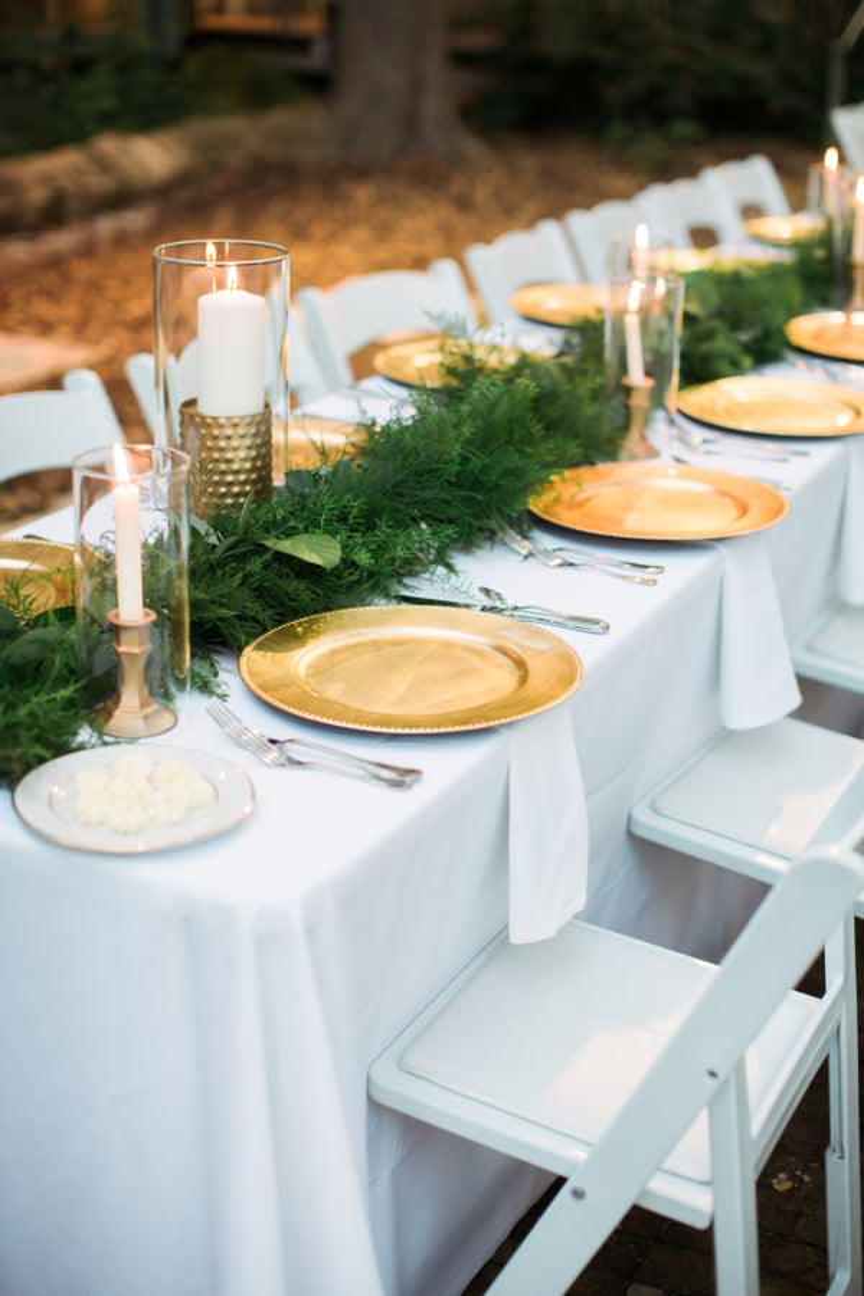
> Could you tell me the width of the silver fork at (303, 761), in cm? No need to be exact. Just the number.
2
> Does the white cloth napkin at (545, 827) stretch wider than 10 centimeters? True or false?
False.
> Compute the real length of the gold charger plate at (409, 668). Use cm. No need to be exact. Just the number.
32
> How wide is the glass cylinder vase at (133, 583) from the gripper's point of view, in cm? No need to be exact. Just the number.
9
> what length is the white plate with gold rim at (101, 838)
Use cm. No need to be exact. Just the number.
20
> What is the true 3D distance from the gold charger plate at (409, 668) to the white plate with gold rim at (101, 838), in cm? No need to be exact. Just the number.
41
